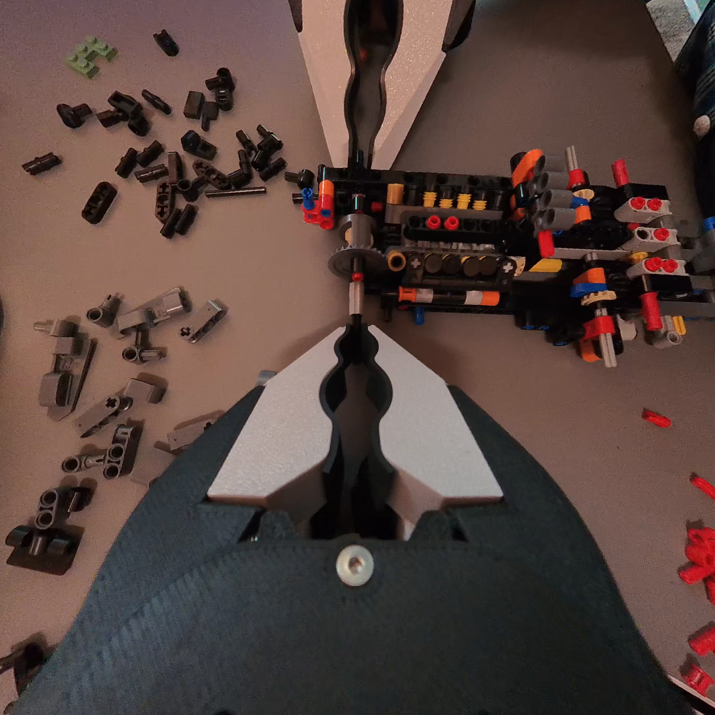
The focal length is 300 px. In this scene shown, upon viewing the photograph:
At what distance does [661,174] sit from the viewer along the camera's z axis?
18.6 centimetres

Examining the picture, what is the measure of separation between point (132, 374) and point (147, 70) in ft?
0.601

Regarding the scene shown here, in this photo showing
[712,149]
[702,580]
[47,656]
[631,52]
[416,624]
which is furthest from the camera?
[631,52]

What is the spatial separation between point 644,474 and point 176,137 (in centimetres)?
30.9

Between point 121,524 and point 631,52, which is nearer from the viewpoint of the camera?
point 121,524

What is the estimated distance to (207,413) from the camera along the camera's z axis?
0.143 m

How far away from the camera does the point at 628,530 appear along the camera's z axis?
144 millimetres

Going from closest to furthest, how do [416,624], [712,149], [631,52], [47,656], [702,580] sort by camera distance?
[416,624] → [47,656] → [702,580] → [712,149] → [631,52]

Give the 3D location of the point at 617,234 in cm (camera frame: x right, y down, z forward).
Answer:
(11.9, -5.6, 13.7)

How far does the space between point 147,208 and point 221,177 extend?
0.140ft

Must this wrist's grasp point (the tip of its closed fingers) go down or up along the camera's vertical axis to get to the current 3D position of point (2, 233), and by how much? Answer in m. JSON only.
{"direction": "up", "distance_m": 0.048}

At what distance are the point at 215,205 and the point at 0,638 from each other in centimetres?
21.3

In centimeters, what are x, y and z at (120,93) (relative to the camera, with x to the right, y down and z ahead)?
(-12.8, -14.3, 16.2)

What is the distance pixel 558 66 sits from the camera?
0.198 metres

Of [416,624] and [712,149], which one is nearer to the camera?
[416,624]

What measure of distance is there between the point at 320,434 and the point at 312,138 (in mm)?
180

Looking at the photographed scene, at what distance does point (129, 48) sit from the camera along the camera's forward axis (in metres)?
0.181

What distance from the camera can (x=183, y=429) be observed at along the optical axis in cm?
13.4

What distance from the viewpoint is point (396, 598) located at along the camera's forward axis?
45mm

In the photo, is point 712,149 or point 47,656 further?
point 712,149

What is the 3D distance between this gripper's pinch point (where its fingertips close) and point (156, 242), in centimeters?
11.6

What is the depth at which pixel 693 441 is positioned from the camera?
0.154 meters

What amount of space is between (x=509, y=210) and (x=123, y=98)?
8.43 inches

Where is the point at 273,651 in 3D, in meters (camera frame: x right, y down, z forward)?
(-0.011, 0.040, 0.041)

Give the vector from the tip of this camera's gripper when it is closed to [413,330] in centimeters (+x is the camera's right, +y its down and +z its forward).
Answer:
(3.0, 0.1, 0.6)

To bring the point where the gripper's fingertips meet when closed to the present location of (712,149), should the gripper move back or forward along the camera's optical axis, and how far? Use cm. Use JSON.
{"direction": "forward", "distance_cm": 2.6}

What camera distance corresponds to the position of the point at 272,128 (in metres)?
0.177
